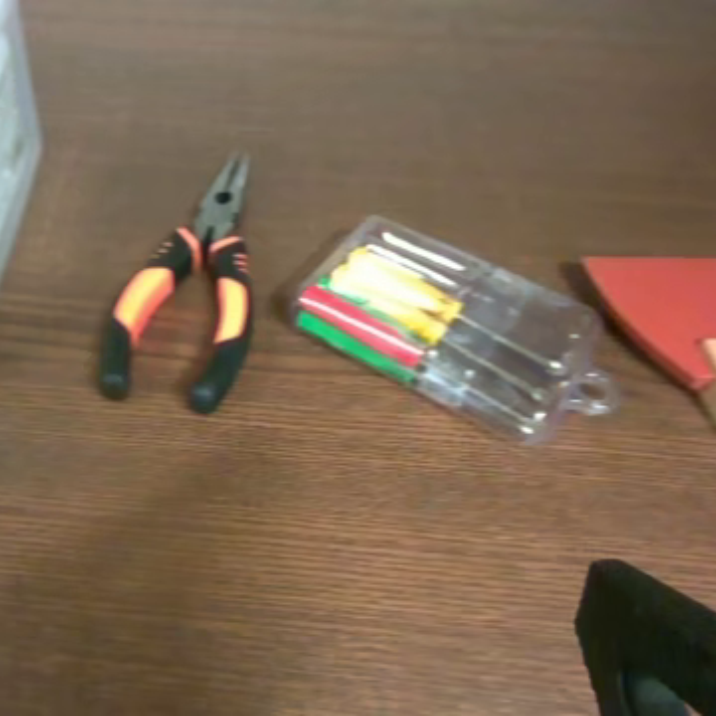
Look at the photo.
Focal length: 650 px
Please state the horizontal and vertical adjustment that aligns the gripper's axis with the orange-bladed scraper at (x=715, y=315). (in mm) Move the gripper 197 mm to the right and 30 mm down.
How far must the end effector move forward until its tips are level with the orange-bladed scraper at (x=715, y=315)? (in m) 0.193 m along the approach axis.
